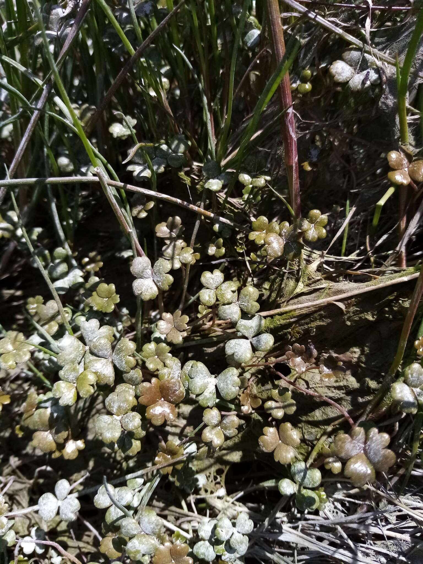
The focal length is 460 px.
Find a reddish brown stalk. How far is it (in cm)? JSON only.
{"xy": [316, 395], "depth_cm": 15.9}
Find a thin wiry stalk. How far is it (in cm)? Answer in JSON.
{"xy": [41, 268], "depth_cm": 16.8}
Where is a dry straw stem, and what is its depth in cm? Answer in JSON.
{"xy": [341, 296], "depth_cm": 16.2}
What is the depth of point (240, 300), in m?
0.16
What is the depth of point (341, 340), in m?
0.17
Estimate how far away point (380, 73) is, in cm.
15.8
